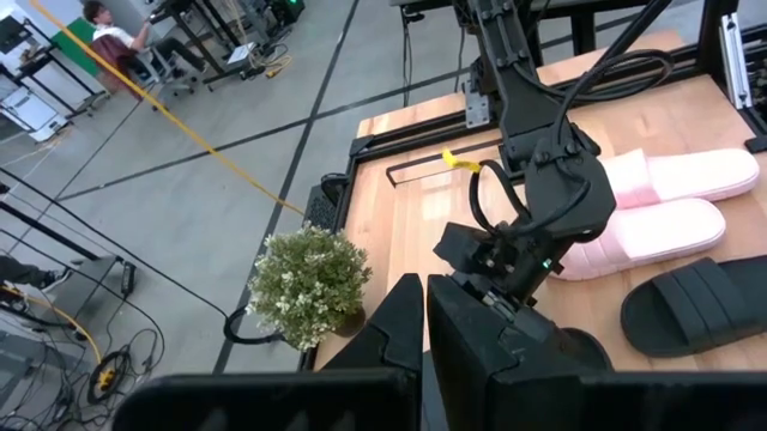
From this photo, how wide is the plant in centimeters?
15.1 centimeters

I want to know how far the pink strap at (627,171) is from the plant at (309,279). (in centimeters)
49.0 centimeters

